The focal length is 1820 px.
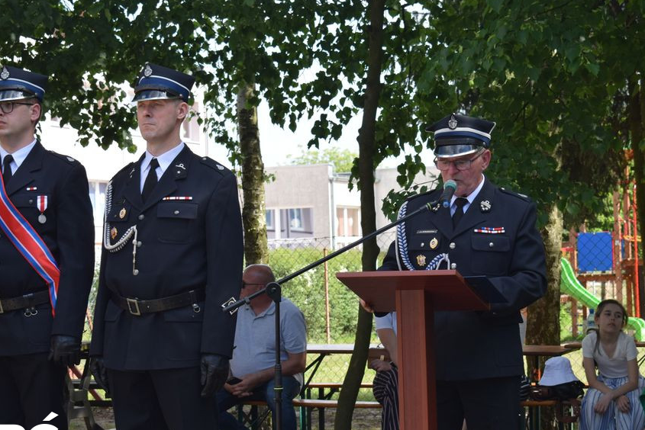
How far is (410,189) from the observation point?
13.3m

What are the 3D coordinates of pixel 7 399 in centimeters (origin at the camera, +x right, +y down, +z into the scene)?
(-142, 83, 821)

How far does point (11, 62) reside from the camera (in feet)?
49.2

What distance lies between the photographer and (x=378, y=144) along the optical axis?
13950mm

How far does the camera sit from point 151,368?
23.9ft

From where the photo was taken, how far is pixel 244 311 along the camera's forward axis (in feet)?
44.6

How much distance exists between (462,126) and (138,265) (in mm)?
1486

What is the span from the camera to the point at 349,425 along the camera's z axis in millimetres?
12515

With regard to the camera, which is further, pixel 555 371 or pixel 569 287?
pixel 569 287

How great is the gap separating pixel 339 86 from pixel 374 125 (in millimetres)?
1675

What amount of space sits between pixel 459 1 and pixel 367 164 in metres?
2.68

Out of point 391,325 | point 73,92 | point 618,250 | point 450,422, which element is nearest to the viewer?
point 450,422

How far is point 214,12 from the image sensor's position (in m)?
13.7

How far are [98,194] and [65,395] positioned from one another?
50.1 meters

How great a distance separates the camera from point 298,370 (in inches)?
520

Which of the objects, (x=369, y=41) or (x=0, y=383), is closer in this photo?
(x=0, y=383)

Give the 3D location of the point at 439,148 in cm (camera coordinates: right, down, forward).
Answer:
(50, -28, 772)

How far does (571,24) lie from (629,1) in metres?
2.30

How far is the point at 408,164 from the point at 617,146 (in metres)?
1.68

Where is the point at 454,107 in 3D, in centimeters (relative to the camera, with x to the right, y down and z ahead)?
(98, -80, 1353)

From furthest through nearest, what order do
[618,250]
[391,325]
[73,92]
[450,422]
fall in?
[618,250] → [73,92] → [391,325] → [450,422]

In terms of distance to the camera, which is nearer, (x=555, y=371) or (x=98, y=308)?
(x=98, y=308)

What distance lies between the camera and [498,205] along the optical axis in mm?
7684
